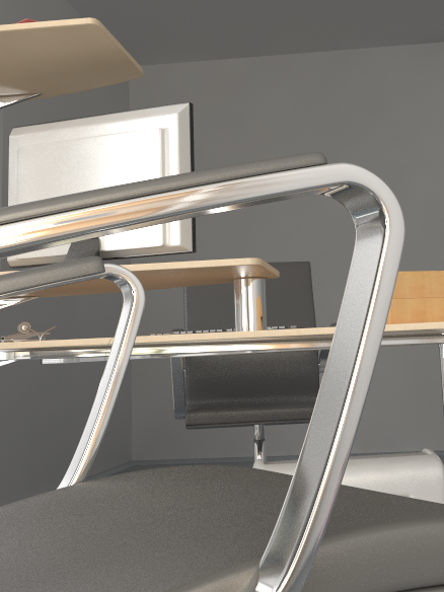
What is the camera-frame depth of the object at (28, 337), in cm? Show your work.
Edge pixels: (2, 337), (48, 335)
Real span across the view ~ 12.8 cm
Span in the image = sqrt((48 - 2)**2 + (337 - 335)**2) = 46 px
Focal length ~ 900 px
Depth = focal length * real span / span in the image = 900 * 12.8 / 46 = 250.4 cm
